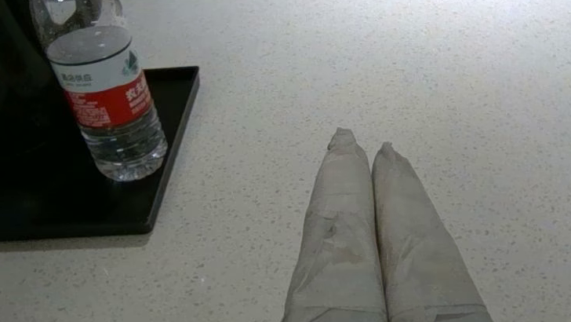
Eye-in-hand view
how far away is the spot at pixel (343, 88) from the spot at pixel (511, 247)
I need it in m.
approximately 0.25 m
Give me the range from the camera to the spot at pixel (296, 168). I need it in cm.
approximately 44 cm
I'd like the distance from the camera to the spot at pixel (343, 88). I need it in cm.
approximately 52 cm
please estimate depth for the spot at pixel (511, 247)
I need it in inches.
approximately 14 in
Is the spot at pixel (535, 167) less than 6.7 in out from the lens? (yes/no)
no
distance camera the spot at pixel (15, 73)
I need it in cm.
approximately 45 cm
